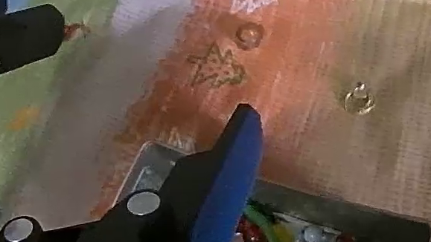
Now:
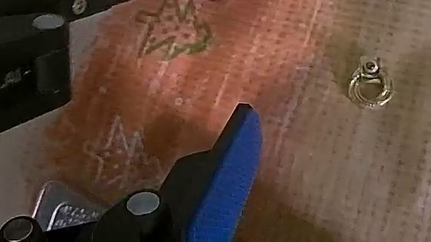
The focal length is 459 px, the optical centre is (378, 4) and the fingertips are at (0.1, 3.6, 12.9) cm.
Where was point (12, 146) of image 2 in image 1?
[84, 149]
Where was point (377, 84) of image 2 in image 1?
[364, 98]
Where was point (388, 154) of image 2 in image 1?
[374, 143]
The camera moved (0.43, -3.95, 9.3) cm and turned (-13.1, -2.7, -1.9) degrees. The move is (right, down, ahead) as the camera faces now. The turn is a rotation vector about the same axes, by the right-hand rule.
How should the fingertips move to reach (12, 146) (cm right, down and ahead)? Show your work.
In image 1: (84, 149)
Lens distortion: large, but it mostly cancels out here
Without the rotation = (84, 149) rotated by (13.1, 2.7, 1.9) degrees = (122, 29)
Parallax in y = 29 - 146 = -117 px
Pixels from centre = 29 - 4 = 25 px
Depth = (focal length · move down - pixels from centre · move ahead) / parallax = (459 · (-3.95) - 25 · 9.3) / (-117) = (-1813.05 - 232.5) / (-117) = -2045.55 / (-117) = 17.5 cm
Right of the camera ≈ -19.3 cm
Down from the camera ≈ 7.5 cm
Offset = (right, down, depth) - fingertips = (-19.3, 7.5, 17.5) - (0.1, 3.6, 12.9) = (-19.4, 3.9, 4.6) cm
Between the fingers? no
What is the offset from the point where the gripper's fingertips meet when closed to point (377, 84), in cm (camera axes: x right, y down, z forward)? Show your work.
In image 1: (364, 98)
Lens distortion: small
Without the rotation = (364, 98) rotated by (13.1, 2.7, 1.9) degrees = (384, -8)
Parallax in y = -8 - 84 = -92 px
Pixels from centre = -8 - 4 = -12 px
Depth = (focal length · move down - pixels from centre · move ahead) / parallax = (459 · (-3.95) - (-12) · 9.3) / (-92) = (-1813.05 - (-111.6)) / (-92) = -1701.45 / (-92) = 18.5 cm
Right of the camera = (x - centre x) · depth / focal length = (377 - 378) · 18.5 / 459 = 0.0 cm
Down from the camera = (y - centre y) · depth / focal length = (84 - 4) · 18.5 / 459 = 3.2 cm
Offset = (right, down, depth) - fingertips = (0.0, 3.2, 18.5) - (0.1, 3.6, 12.9) = (-0.1, -0.4, 5.6) cm
Between the fingers? no
